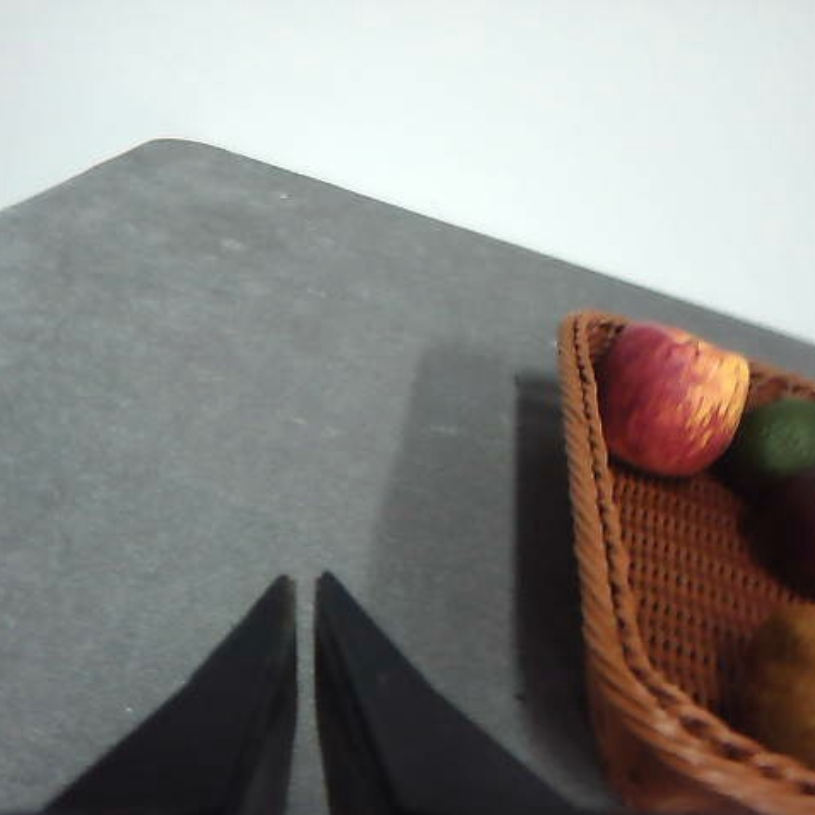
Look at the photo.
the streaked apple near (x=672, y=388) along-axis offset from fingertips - 0.241 meters
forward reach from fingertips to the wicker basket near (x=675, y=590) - 0.175 meters
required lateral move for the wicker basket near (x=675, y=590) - right
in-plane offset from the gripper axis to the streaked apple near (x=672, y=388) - right by 0.170 meters, down by 0.047 meters
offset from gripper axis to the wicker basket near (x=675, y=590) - right by 0.154 meters, down by 0.114 meters
